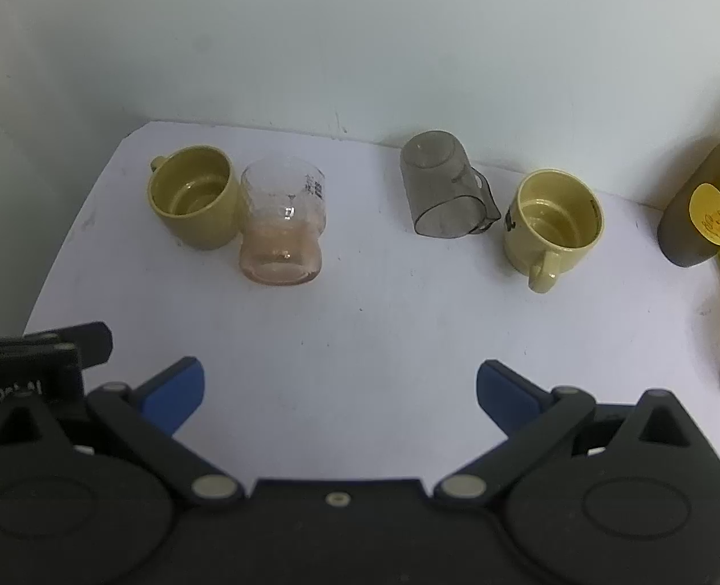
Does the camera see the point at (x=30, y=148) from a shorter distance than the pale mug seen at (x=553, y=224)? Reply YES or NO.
NO
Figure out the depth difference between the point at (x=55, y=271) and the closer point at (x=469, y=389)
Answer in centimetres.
My estimate is 5.7 centimetres.
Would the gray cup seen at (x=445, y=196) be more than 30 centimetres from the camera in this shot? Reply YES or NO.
YES
